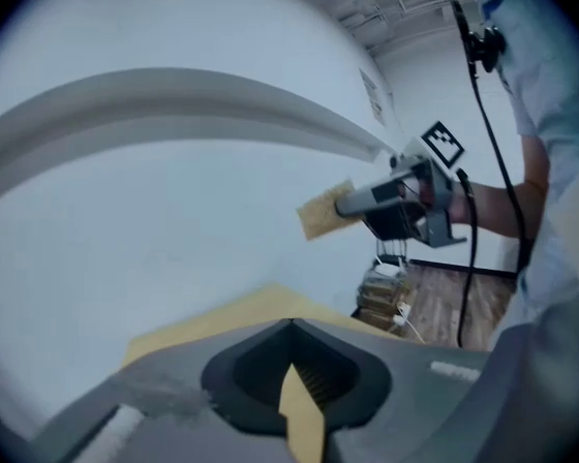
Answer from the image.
distance camera the surface at column 344, row 222
In centimetres, please. No need to be exact.

19 centimetres

Can you tell if the surface at column 298, row 158 is more than 40 centimetres away from the camera? True or false?

True

depth of the surface at column 372, row 114
In centimetres, please. No need to be exact.

110 centimetres

